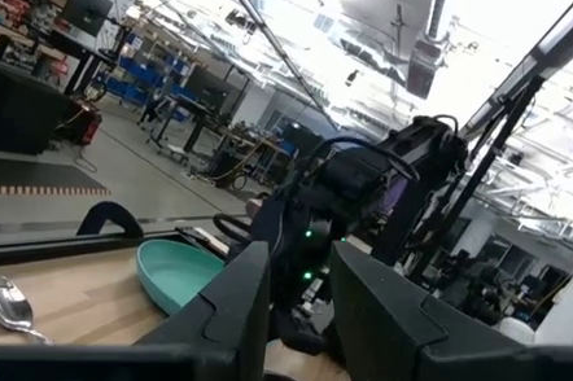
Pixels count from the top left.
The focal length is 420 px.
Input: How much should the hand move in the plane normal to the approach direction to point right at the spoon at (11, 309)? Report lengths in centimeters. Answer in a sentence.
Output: To line the gripper up with the spoon at (11, 309) in its own frame, it should move 25.6 cm left and 19.0 cm down.
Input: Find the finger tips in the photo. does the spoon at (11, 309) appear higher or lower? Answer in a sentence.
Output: In the photo, the spoon at (11, 309) appears lower than the finger tips.
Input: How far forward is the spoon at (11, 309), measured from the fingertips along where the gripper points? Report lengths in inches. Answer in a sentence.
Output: Projected onto the approach axis, the distance from the fingertips to the spoon at (11, 309) comes to 9.4 in.
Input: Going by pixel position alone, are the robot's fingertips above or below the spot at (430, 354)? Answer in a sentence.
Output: In the image, the robot's fingertips are above the spot at (430, 354).
